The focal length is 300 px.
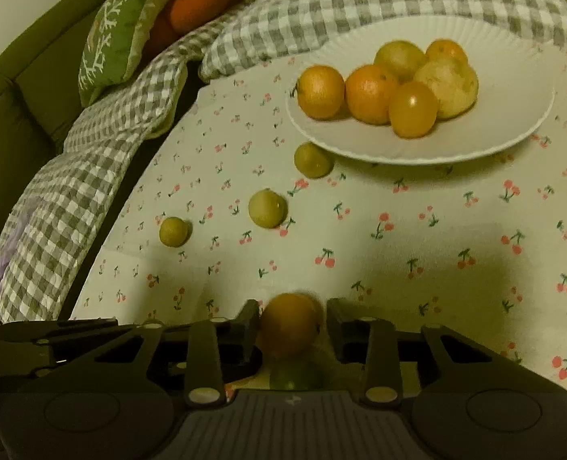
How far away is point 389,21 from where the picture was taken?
237mm

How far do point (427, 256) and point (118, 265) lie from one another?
0.29 m

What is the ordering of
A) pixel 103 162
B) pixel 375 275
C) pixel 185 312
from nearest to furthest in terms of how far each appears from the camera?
pixel 375 275, pixel 185 312, pixel 103 162

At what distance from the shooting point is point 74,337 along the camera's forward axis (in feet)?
0.40

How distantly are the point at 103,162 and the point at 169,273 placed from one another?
22.4cm

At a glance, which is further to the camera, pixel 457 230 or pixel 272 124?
pixel 272 124

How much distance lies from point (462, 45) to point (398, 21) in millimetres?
73

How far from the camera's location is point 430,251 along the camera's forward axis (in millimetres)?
157

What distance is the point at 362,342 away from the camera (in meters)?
0.10

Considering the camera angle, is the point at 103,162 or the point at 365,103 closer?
the point at 365,103

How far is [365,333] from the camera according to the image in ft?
0.32

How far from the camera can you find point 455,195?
165 mm

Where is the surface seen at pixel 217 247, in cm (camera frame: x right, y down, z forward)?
(-5.3, 1.4, 23.5)

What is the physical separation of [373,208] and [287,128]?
132mm

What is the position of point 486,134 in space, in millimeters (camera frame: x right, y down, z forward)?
(119, -57, 141)

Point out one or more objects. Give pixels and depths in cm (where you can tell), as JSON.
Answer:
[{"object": "green pillow", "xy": [116, 32], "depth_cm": 38.9}, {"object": "green fruit", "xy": [294, 375], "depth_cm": 13.6}, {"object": "dark sofa", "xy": [7, 125]}]

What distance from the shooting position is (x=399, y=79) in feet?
0.61

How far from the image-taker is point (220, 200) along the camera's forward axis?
0.26 meters
